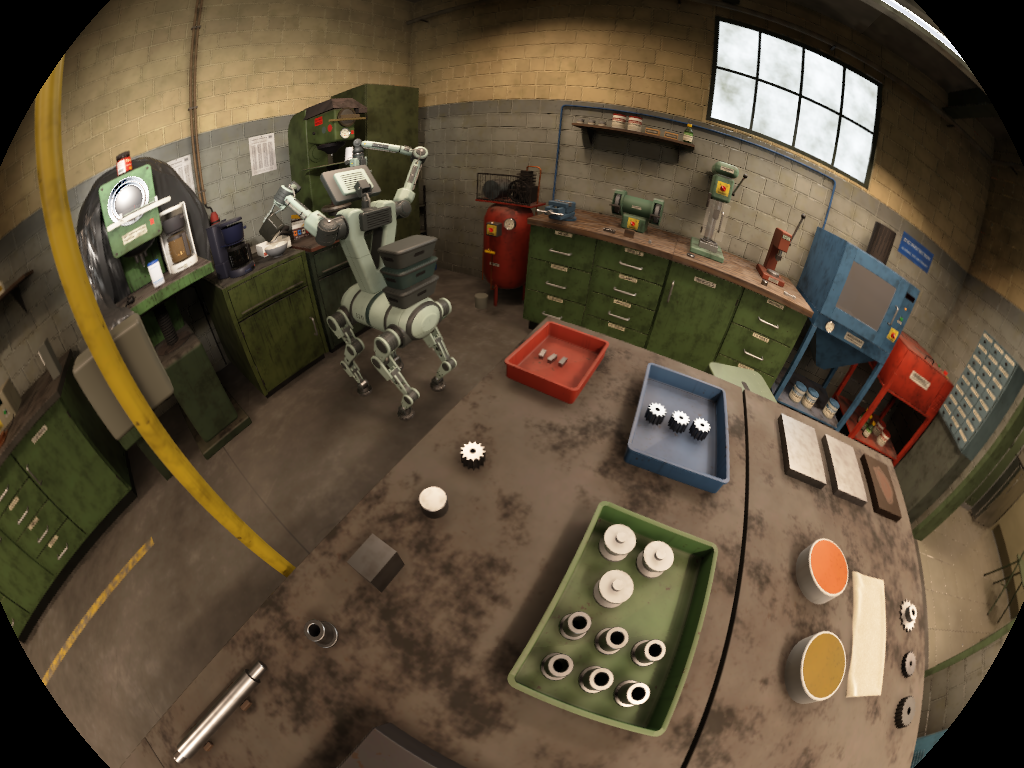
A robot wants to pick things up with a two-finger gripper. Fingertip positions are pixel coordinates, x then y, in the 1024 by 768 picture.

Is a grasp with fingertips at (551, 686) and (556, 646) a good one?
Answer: Yes

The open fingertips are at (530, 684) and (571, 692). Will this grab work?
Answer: No

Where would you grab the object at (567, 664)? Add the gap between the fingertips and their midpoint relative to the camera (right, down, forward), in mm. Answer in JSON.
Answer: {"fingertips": [[551, 648], [559, 685]], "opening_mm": 47, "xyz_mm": [49, 315, 278]}

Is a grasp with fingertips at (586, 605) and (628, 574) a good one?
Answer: Yes

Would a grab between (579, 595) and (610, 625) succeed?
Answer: No

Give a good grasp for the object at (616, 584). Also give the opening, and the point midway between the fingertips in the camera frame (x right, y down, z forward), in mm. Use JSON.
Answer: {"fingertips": [[594, 574], [626, 609]], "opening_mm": 63, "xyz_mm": [122, 259, 350]}

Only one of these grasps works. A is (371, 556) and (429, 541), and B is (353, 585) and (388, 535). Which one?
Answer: B

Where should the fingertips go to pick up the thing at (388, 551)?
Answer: [[356, 591], [403, 543]]

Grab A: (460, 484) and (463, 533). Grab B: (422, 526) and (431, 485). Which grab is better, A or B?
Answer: B

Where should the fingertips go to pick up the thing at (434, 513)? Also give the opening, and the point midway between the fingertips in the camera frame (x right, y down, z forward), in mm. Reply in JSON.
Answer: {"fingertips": [[414, 510], [454, 501]], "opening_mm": 59, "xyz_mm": [-108, 171, 441]}

